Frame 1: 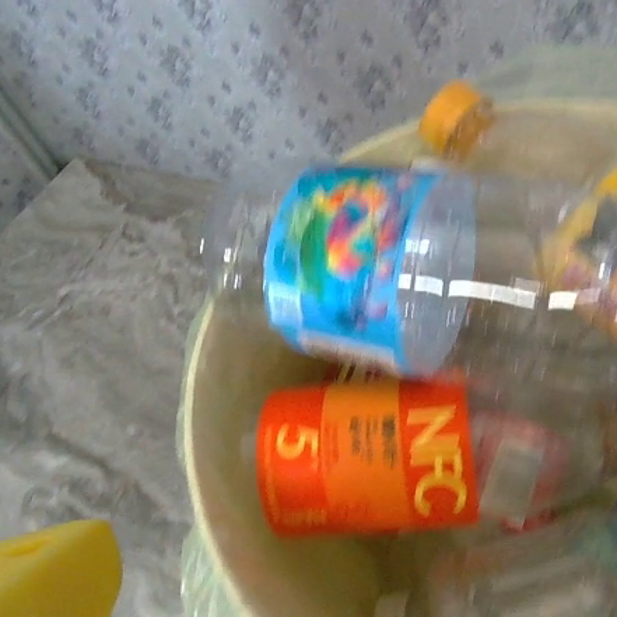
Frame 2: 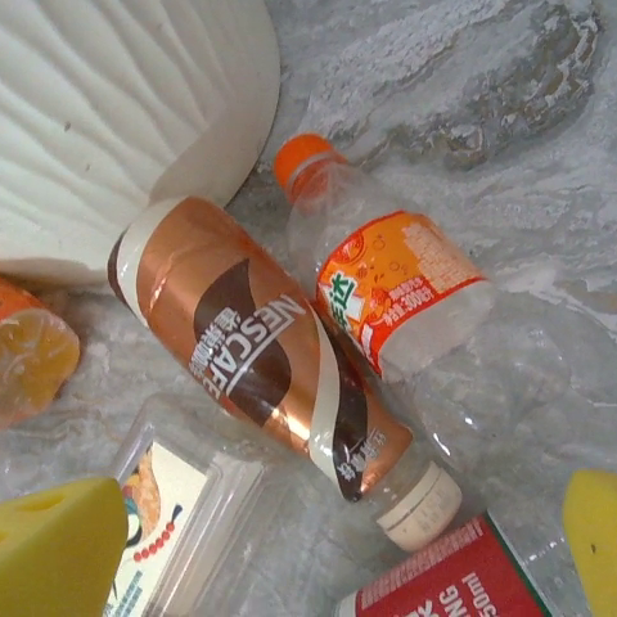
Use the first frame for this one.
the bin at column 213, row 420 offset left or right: Left 6cm.
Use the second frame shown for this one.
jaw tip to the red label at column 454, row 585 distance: 8cm.
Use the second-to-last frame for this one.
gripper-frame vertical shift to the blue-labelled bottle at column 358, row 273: Up 2cm.
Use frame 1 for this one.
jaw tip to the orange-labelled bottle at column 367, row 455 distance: 9cm.
